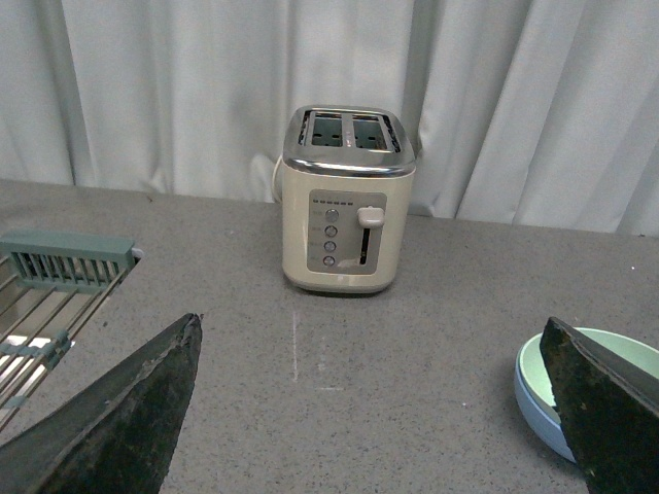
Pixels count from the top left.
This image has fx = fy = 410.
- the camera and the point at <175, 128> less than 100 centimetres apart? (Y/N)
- Y
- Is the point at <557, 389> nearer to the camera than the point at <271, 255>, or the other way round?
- the point at <557, 389>
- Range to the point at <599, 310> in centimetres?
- around 54.2 centimetres
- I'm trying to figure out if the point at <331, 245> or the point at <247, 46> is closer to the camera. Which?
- the point at <331, 245>
